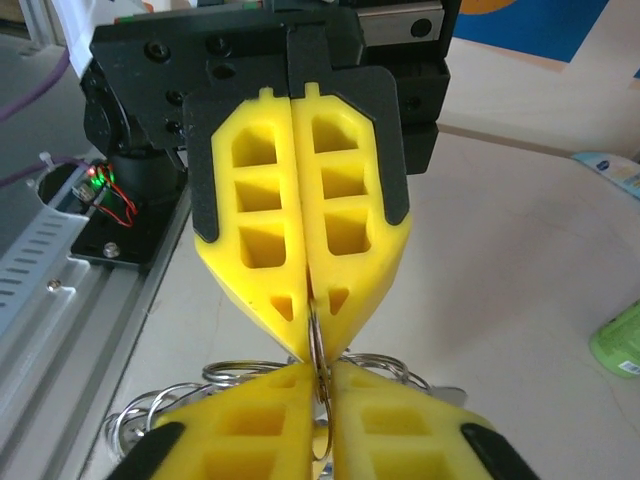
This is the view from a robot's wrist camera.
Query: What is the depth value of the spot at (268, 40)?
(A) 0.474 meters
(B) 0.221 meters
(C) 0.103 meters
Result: C
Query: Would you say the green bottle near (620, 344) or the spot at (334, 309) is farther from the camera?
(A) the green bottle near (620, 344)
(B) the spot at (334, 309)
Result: A
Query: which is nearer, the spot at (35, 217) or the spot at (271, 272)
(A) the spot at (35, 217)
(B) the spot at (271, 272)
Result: B
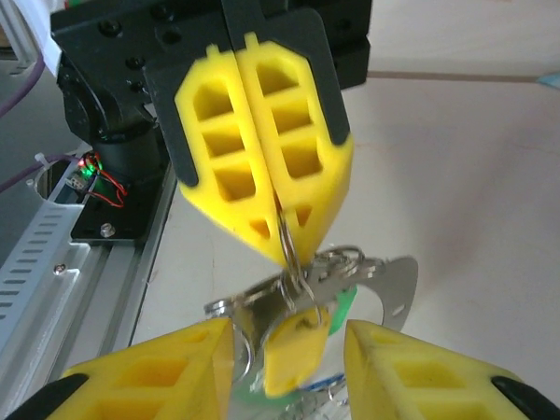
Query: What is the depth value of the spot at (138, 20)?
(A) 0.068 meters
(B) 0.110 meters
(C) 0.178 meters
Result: B
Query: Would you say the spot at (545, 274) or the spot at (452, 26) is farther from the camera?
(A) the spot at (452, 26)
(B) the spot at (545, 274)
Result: A
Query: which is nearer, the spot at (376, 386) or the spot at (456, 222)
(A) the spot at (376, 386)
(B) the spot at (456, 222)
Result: A
